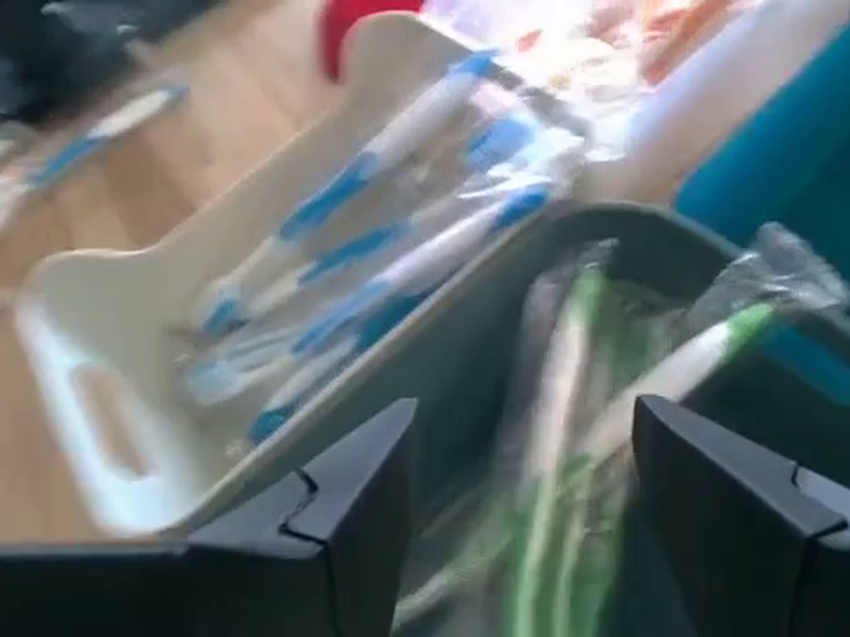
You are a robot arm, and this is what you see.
Query: If this photo were printed on thin paper, held up to a light and viewed from the back, on which side would the white bin at x=100, y=383 be: right or left?
A: right B: left
Result: A
Query: Hit the white bin at x=100, y=383 from its right side, as seen in the image: would it move toward the picture's middle?
A: yes B: no
Result: B
